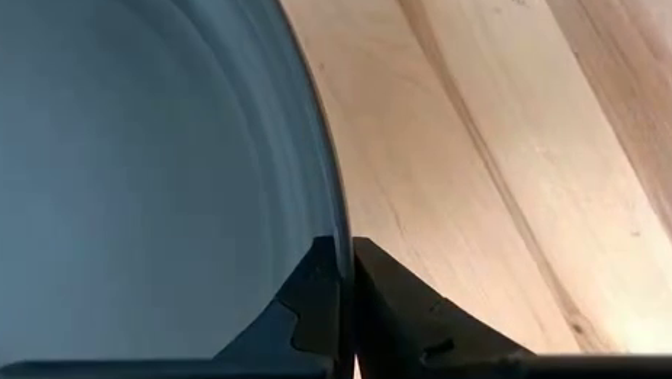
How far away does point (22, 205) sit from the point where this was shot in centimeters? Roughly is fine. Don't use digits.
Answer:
fourteen centimetres
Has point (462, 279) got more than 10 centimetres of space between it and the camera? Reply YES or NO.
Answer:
YES
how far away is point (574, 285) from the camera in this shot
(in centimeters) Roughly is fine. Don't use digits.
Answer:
twenty centimetres
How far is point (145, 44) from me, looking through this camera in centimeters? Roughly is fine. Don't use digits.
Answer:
twelve centimetres
